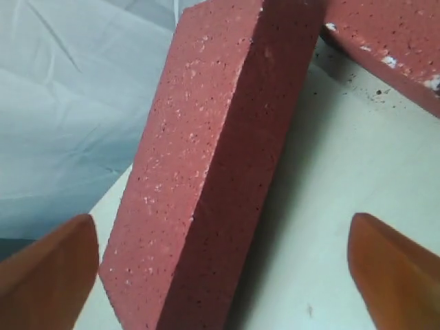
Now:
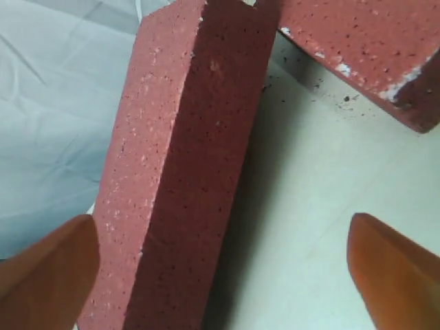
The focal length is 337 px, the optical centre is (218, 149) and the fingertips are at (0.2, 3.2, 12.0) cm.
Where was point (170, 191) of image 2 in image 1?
[221, 164]
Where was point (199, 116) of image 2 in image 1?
[251, 97]
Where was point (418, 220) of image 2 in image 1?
out of view
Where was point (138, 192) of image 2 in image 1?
[186, 165]
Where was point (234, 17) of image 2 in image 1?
[288, 10]
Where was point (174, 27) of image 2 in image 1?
[227, 16]
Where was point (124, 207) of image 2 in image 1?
[168, 181]
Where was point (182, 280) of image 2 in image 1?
[223, 246]
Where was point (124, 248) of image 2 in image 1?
[170, 216]
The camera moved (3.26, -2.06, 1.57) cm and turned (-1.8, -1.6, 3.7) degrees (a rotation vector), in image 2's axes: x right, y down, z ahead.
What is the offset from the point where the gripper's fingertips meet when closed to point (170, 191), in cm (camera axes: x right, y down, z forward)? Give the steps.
Same point in image 1: (221, 164)
Lens distortion: small
Corrected for the turn = (221, 164) rotated by (1.8, 1.6, -3.7) degrees = (231, 153)
Shift in x = 231 - 170 = 61 px
Pixels from centre = 231 - 218 = 13 px
Depth = (focal length * move right - pixels from centre * move ahead) / shift = (337 * 3.26 - 13 * 1.57) / 61 = (1098.62 - 20.41) / 61 = 1078.21 / 61 = 17.7 cm
Right of the camera = (x - centre x) * depth / focal length = (170 - 218) * 17.7 / 337 = -2.5 cm
Down from the camera = (y - centre y) * depth / focal length = (191 - 149) * 17.7 / 337 = 2.2 cm
Offset = (right, down, depth) - fingertips = (-2.5, 2.2, 17.7) - (0.2, 3.2, 12.0) = (-2.7, -1.0, 5.7) cm
Is that point where the fingertips would close? no
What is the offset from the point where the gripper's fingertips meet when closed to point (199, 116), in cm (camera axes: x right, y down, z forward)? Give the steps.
Same point in image 1: (251, 97)
Lens distortion: small
Corrected for the turn = (251, 97) rotated by (1.8, 1.6, -3.7) degrees = (257, 84)
Shift in x = 257 - 199 = 58 px
Pixels from centre = 257 - 218 = 39 px
Depth = (focal length * move right - pixels from centre * move ahead) / shift = (337 * 3.26 - 39 * 1.57) / 58 = (1098.62 - 61.23) / 58 = 1037.39 / 58 = 17.9 cm
Right of the camera = (x - centre x) * depth / focal length = (199 - 218) * 17.9 / 337 = -1.0 cm
Down from the camera = (y - centre y) * depth / focal length = (116 - 149) * 17.9 / 337 = -1.8 cm
Offset = (right, down, depth) - fingertips = (-1.0, -1.8, 17.9) - (0.2, 3.2, 12.0) = (-1.2, -5.0, 5.9) cm
Is that point where the fingertips would close? no
